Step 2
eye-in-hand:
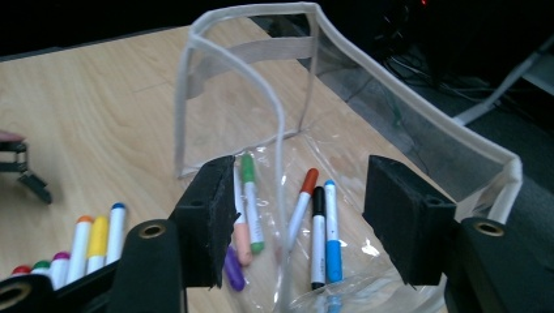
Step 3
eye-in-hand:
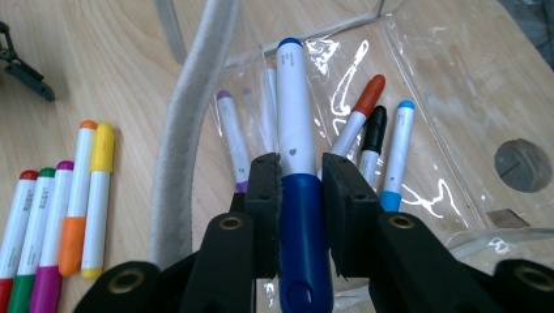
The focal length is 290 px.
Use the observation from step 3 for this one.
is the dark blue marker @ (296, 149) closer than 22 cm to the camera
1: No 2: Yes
2: Yes
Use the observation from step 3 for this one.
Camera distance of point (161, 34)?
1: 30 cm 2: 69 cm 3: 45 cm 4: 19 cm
1: 30 cm
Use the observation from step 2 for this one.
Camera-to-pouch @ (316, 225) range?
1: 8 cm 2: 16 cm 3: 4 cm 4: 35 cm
4: 35 cm
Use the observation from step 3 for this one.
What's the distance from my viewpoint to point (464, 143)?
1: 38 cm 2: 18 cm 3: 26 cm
3: 26 cm
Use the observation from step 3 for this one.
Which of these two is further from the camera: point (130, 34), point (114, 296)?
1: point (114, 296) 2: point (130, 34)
2: point (130, 34)
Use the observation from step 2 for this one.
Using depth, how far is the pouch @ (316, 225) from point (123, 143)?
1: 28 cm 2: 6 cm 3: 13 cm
1: 28 cm
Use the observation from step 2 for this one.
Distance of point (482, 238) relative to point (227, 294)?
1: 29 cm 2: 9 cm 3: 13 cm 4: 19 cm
1: 29 cm
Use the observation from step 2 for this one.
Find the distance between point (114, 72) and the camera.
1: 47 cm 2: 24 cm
1: 47 cm
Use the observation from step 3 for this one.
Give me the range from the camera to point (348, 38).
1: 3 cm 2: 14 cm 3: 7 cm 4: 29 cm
4: 29 cm
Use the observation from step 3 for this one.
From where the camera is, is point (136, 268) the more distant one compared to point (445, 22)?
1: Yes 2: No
2: No
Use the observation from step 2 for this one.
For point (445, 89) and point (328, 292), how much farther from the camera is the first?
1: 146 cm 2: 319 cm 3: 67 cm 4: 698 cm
1: 146 cm
